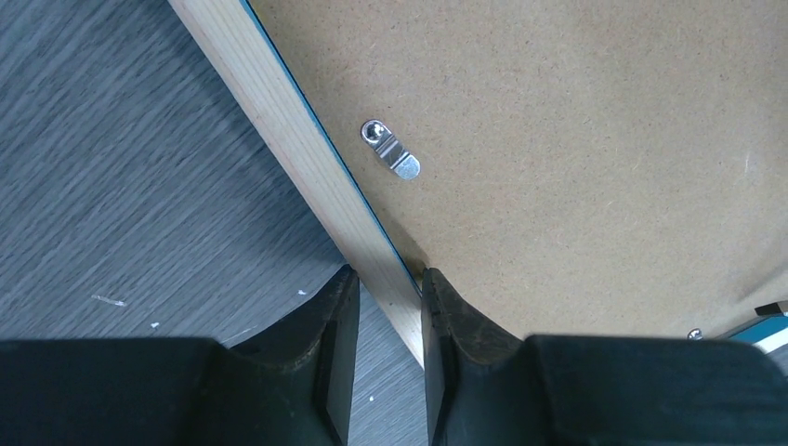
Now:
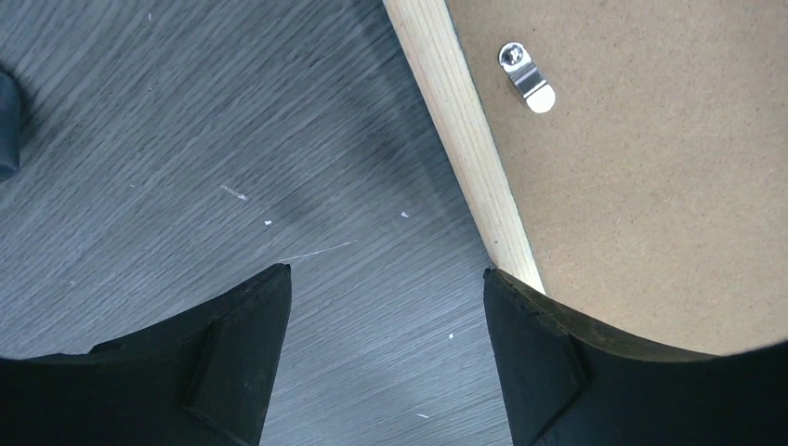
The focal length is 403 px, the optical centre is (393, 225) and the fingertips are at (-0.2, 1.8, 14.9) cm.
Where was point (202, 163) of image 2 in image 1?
[65, 276]
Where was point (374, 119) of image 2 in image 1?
[253, 207]
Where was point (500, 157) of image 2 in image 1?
[380, 224]
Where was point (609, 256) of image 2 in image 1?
[498, 296]
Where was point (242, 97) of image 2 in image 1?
[103, 203]
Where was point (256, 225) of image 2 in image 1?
[142, 329]
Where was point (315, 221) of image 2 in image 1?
[208, 314]
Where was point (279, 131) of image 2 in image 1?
[152, 232]
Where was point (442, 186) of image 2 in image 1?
[334, 260]
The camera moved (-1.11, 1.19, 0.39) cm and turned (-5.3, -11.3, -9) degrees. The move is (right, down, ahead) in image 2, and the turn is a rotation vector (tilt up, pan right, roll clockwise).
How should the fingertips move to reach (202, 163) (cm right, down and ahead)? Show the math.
Same point in image 1: (65, 276)
Lens distortion: small
Corrected for the turn = (65, 276) rotated by (5.3, 11.3, 9) degrees = (180, 195)
Disparity in y = 195 − 163 = 32 px
Pixels from centre = 195 − 225 = -30 px
Depth = (focal length × move down − pixels from centre × move ahead) / disparity = (403 × 1.19 − (-30) × 0.39) / 32 = (479.57 − (-11.7)) / 32 = 491.27 / 32 = 15.4 cm
Right of the camera = (x − centre x) × depth / focal length = (202 − 393) × 15.4 / 403 = -7.3 cm
Down from the camera = (y − centre y) × depth / focal length = (163 − 225) × 15.4 / 403 = -2.4 cm
Offset = (right, down, depth) − fingertips = (-7.3, -2.4, 15.4) − (-0.2, 1.8, 14.9) = (-7.1, -4.2, 0.5) cm
Between the fingers? no
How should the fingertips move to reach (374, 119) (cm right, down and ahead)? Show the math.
Same point in image 1: (253, 207)
Lens distortion: small
Corrected for the turn = (253, 207) rotated by (5.3, 11.3, 9) degrees = (343, 156)
Disparity in y = 156 − 119 = 37 px
Pixels from centre = 156 − 225 = -69 px
Depth = (focal length × move down − pixels from centre × move ahead) / disparity = (403 × 1.19 − (-69) × 0.39) / 37 = (479.57 − (-26.91)) / 37 = 506.48 / 37 = 13.7 cm
Right of the camera = (x − centre x) × depth / focal length = (374 − 393) × 13.7 / 403 = -0.6 cm
Down from the camera = (y − centre y) × depth / focal length = (119 − 225) × 13.7 / 403 = -3.6 cm
Offset = (right, down, depth) − fingertips = (-0.6, -3.6, 13.7) − (-0.2, 1.8, 14.9) = (-0.4, -5.4, -1.2) cm
Between the fingers? no
